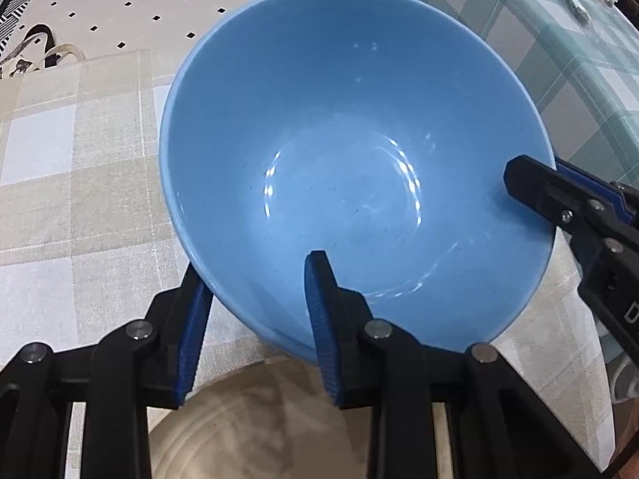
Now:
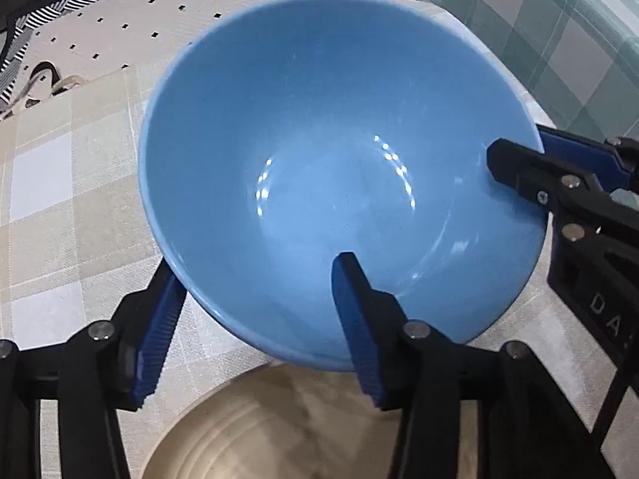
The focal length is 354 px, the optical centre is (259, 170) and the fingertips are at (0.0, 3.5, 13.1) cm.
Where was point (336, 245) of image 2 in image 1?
[327, 243]
